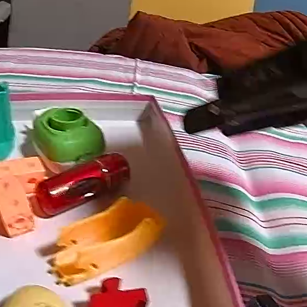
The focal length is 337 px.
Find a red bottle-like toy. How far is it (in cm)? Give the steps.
Location: (83, 184)
Opposite edges: (75, 165), (88, 201)
Apparent size = √((88 − 75)² + (201 − 165)²) = 38 px
Actual size ≈ 2.6 cm
Depth = focal length × actual size / apparent size = 337 × 2.6 / 38 = 23.1 cm
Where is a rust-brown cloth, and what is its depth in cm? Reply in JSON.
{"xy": [219, 39], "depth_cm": 52.6}
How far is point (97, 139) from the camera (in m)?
0.261
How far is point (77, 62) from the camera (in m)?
0.470
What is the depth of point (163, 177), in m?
0.274
